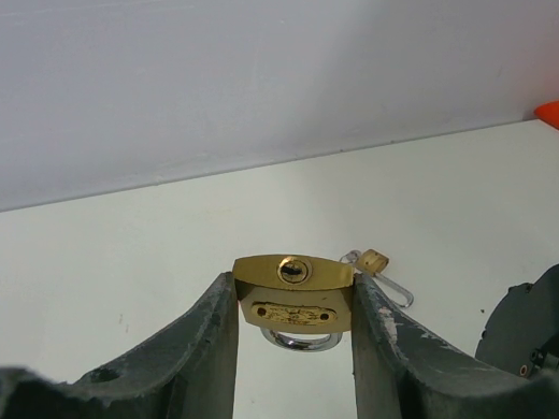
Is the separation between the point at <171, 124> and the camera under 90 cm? Yes
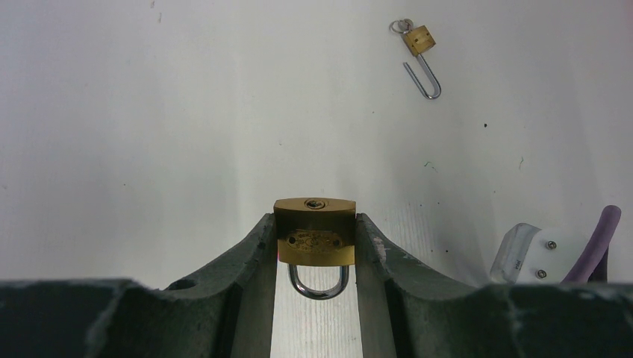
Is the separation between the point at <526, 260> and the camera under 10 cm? No
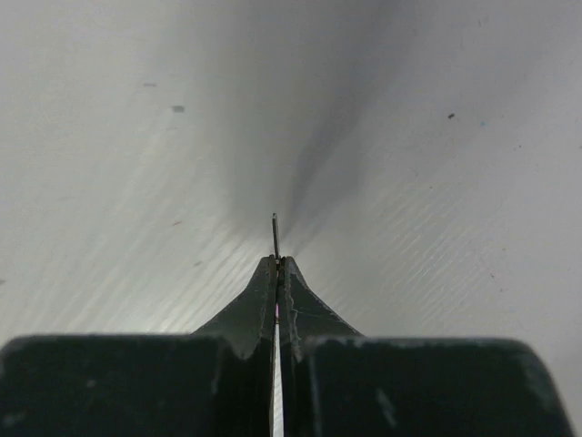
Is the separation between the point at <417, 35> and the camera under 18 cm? Yes
